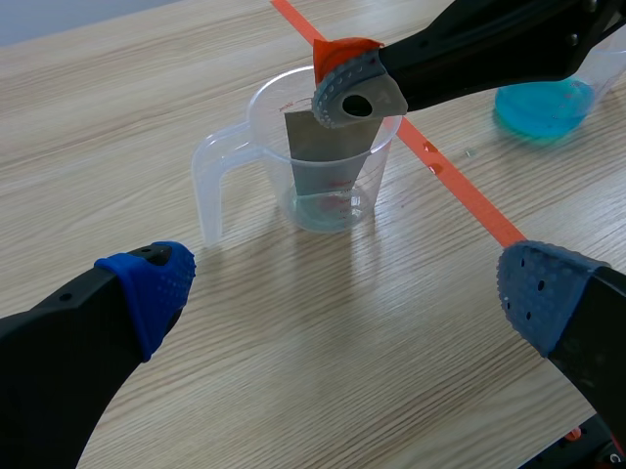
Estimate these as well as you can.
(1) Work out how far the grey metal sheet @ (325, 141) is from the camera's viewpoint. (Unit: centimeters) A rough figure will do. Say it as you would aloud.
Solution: Twenty-two centimetres
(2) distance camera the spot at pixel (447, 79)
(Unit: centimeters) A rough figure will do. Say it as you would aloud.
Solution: Sixteen centimetres
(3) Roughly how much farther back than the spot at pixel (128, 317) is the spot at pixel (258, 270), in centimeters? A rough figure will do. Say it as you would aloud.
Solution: Eighteen centimetres
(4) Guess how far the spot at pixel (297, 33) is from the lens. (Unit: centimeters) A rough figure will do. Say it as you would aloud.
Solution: Forty-four centimetres
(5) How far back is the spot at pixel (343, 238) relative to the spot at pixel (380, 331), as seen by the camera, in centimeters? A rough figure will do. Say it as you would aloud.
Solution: Four centimetres
